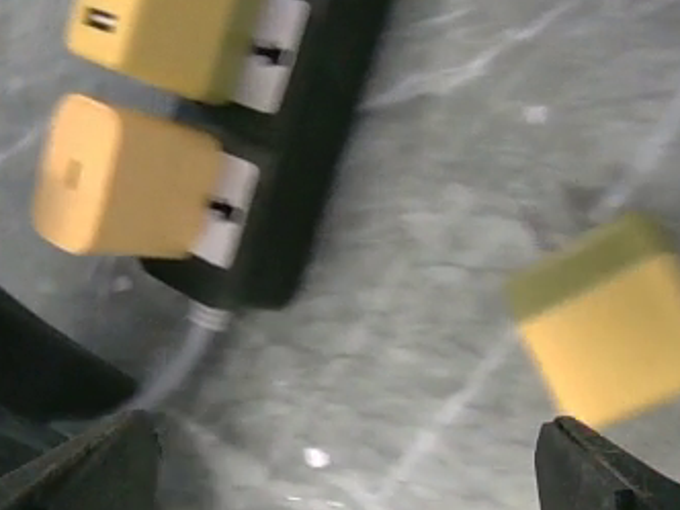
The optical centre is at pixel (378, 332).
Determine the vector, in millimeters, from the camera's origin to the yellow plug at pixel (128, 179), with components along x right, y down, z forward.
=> (-69, -42, 222)
